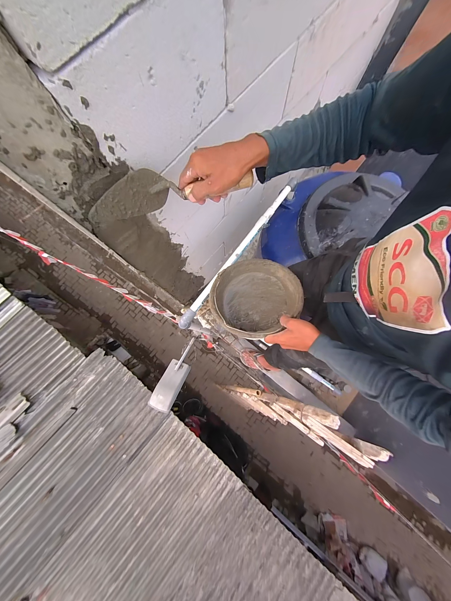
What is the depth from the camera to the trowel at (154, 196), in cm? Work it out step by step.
Opposite edges: (88, 215), (251, 172)
Physical size across the line of sight ≈ 32.6 cm
Size in pixels = sqrt((251 - 88)^2 + (215 - 172)^2) = 169 px
Focal length ≈ 200 px
Depth = focal length * physical size / size in pixels = 200 * 32.6 / 169 = 38.6 cm
